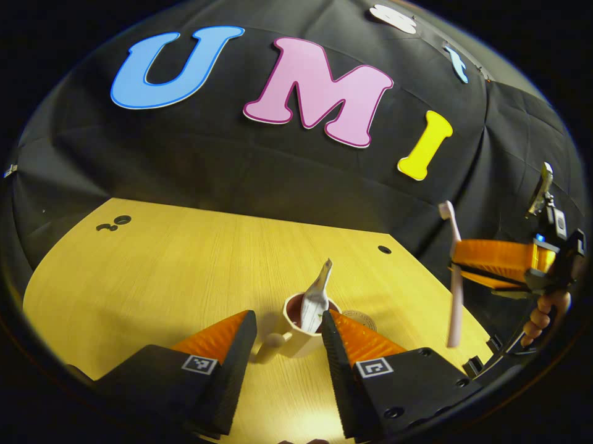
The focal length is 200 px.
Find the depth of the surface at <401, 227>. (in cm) roughly 75.8 centimetres
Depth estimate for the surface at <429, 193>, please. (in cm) roughly 66.7 centimetres
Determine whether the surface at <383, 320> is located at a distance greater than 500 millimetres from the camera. no
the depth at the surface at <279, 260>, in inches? roughly 17.4 inches
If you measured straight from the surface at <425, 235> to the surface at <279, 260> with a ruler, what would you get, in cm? roughly 76.9 centimetres
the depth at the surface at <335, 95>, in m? roughly 0.409 metres
